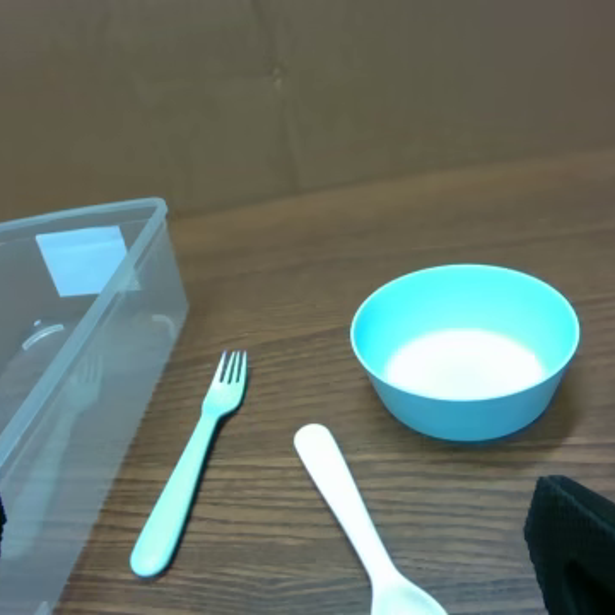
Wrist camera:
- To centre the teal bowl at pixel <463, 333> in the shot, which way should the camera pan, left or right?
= right
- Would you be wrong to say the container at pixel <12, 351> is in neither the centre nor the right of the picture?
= no
